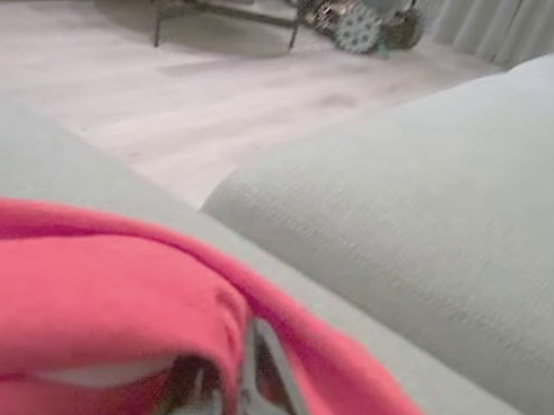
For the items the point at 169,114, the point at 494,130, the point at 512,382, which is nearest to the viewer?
the point at 512,382

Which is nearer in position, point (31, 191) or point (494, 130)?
point (31, 191)

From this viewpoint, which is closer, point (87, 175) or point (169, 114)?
point (87, 175)

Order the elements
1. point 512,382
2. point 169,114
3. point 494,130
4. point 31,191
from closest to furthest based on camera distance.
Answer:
point 31,191 < point 512,382 < point 494,130 < point 169,114

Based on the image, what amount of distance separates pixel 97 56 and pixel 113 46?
0.14 metres

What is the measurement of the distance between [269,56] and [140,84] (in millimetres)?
762

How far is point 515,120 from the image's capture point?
929 millimetres

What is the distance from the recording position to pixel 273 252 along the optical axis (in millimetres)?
554

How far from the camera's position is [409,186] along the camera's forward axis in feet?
1.97

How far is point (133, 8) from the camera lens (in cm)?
255.3

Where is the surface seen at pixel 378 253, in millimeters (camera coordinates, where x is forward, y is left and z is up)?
(520, -93, -43)

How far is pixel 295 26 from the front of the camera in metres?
2.63

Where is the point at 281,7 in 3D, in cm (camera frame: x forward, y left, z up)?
(335.8, -1.7, 112.3)

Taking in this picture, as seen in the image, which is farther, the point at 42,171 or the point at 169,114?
the point at 169,114

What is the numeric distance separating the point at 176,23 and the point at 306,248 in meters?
2.16

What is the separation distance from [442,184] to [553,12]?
10.242 feet

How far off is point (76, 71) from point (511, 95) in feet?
4.10

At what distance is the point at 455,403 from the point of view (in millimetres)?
307

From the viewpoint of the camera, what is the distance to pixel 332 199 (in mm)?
569

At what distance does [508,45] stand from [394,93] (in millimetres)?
1406

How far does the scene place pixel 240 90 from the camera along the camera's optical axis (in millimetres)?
1949

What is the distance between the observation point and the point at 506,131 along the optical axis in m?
0.86

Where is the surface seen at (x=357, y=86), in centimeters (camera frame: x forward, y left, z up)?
(231.2, -30.9, 46.7)
